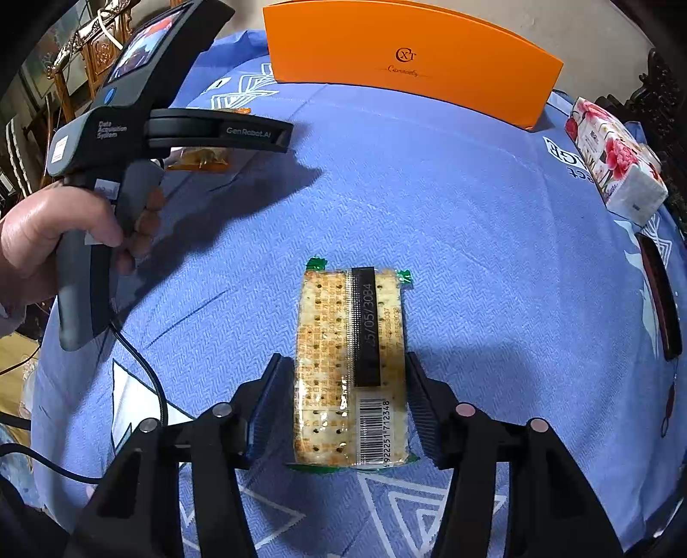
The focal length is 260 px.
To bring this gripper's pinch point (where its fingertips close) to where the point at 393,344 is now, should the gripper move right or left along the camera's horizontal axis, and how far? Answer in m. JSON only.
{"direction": "right", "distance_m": 0.020}

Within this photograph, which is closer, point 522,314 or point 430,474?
point 430,474

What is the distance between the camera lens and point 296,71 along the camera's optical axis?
235mm

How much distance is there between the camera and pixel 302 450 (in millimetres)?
94

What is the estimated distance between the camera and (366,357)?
111mm

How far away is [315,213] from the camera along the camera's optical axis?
6.38 inches

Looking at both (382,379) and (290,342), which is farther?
(290,342)

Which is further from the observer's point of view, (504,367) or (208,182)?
(208,182)

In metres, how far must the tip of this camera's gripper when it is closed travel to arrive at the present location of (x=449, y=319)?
0.060

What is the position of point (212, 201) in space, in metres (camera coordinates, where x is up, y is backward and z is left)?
(0.067, -0.169, 0.097)

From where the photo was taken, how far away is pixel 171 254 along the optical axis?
0.498 feet

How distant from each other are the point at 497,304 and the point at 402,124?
183mm

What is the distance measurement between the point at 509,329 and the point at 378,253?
9.0 cm

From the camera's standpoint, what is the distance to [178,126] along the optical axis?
0.091m

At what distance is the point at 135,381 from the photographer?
11.8 cm

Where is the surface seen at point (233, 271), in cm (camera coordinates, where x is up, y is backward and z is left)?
(1.2, -14.6, 6.6)

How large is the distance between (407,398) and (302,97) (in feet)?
0.988

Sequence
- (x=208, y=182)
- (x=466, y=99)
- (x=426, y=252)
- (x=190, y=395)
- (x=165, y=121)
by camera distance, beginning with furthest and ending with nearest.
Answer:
(x=466, y=99), (x=208, y=182), (x=426, y=252), (x=190, y=395), (x=165, y=121)

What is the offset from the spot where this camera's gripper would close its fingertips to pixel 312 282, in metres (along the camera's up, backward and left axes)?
(0.041, -0.001, 0.017)

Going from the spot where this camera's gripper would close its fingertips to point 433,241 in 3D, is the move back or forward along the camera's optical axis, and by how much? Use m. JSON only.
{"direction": "forward", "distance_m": 0.025}

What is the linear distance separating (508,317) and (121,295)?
0.845 feet

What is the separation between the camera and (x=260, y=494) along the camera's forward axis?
0.322ft

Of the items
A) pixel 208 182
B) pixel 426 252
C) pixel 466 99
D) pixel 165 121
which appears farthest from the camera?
pixel 466 99

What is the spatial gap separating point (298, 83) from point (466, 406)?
359mm

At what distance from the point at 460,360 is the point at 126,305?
0.214m

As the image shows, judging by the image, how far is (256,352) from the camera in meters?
0.128

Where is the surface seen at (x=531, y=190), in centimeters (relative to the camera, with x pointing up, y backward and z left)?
(9.0, -17.8, -16.4)
